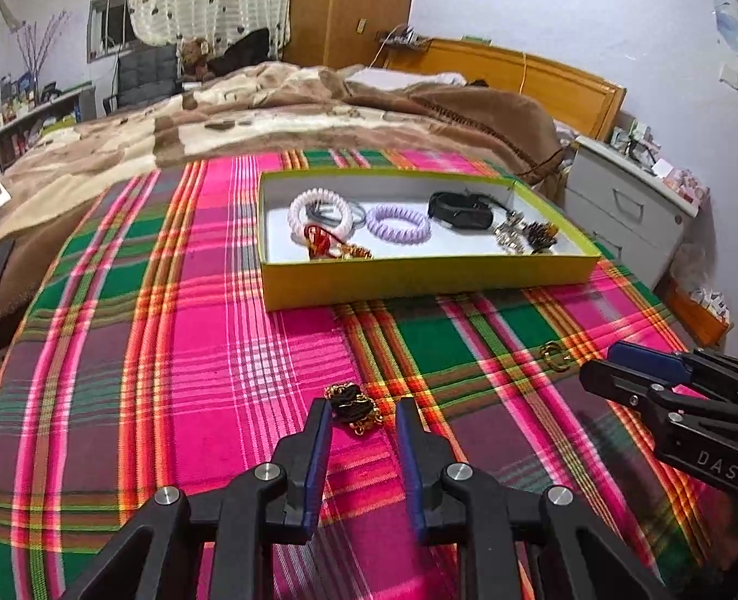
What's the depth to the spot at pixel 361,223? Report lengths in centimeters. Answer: Its depth is about 28.0 centimeters.
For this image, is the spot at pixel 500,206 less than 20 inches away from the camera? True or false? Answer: True
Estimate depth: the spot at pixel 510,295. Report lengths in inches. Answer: Close to 9.3 inches.
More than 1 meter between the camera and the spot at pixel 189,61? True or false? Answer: True
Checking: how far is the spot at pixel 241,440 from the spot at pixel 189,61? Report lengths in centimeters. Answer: Estimated: 259.9 centimeters.
